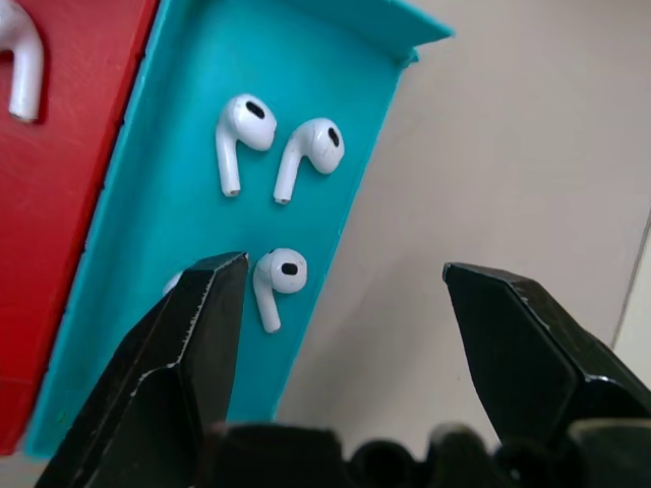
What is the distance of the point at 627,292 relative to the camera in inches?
7.10

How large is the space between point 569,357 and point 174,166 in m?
0.12

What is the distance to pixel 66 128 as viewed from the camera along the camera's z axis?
0.11 m

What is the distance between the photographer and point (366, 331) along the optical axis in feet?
0.47

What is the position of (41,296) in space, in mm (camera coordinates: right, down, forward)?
(-78, 15, 111)

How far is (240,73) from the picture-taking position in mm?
128

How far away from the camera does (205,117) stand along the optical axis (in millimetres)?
127

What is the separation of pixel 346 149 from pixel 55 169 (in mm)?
90

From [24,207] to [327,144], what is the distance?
8.9 centimetres

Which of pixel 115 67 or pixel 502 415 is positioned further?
pixel 115 67

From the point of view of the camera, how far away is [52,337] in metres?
0.11

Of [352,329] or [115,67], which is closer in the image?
[115,67]

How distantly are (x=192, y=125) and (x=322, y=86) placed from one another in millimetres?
46

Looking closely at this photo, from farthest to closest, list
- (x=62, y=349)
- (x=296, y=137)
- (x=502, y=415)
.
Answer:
(x=296, y=137)
(x=62, y=349)
(x=502, y=415)

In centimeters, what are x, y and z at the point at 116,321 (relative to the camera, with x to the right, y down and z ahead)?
(-6.6, 2.5, 12.8)

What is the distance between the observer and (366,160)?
14.6 centimetres

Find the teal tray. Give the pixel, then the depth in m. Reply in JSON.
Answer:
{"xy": [194, 233], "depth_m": 0.133}

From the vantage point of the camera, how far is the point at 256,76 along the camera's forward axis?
13.0cm
